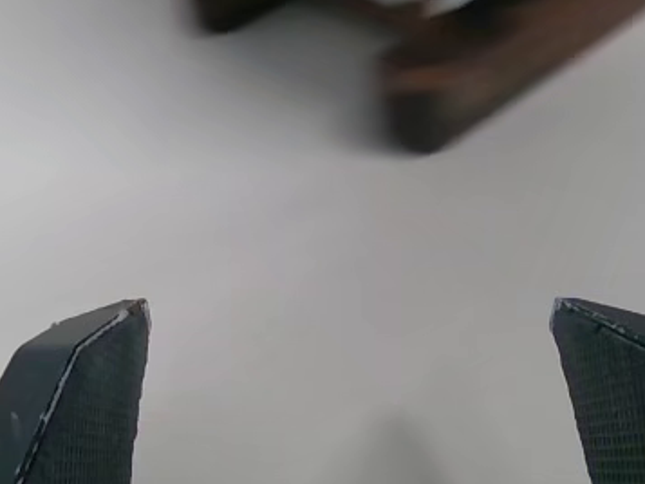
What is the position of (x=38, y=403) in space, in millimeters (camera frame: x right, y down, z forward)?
(-27, 16, 68)

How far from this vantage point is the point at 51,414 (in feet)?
0.219

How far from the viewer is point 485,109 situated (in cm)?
18.3

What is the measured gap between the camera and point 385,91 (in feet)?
0.575

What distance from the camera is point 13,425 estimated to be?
6.6cm

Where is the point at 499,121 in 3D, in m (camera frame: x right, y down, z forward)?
(0.045, -0.030, 0.185)

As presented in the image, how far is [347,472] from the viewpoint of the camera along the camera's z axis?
117 millimetres

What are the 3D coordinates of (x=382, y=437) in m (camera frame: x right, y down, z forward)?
(0.010, 0.033, 0.120)

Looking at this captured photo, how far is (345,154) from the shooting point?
0.183 meters

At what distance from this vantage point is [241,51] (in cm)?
22.6

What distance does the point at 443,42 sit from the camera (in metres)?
0.181

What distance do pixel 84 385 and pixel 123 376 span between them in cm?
1.4

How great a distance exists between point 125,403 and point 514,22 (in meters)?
0.142

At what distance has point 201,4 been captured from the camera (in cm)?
23.1
